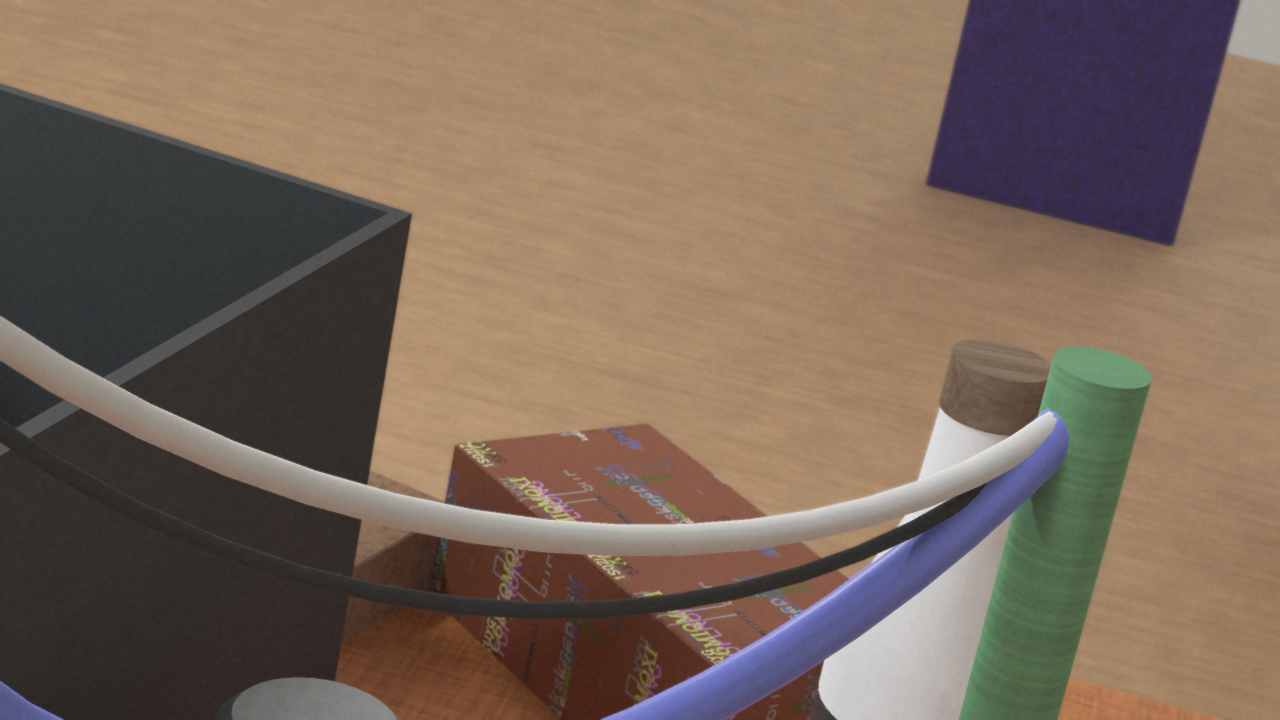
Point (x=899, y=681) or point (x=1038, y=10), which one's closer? Point (x=899, y=681)
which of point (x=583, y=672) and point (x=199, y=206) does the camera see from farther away Point (x=583, y=672)
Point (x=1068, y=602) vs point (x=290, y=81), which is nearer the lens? Point (x=1068, y=602)
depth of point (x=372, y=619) 1.10 metres
